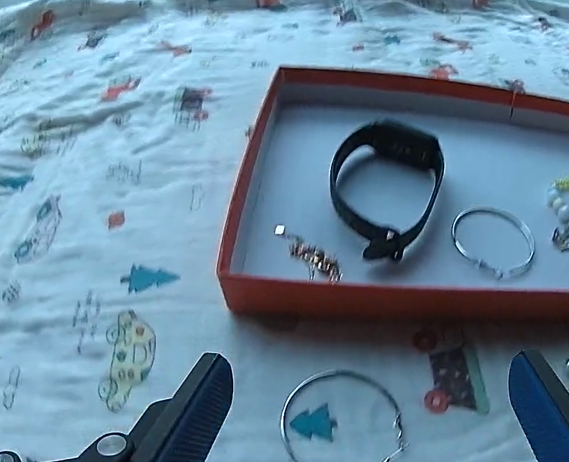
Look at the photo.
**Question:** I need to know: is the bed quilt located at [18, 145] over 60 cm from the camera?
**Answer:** No.

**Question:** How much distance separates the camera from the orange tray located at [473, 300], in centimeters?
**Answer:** 17.3 cm.

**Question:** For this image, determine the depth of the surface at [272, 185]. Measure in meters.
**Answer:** 0.259 m.

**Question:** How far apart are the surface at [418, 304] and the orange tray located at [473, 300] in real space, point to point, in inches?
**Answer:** 1.0 in.

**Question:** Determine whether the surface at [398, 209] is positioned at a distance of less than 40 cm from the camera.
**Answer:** Yes.

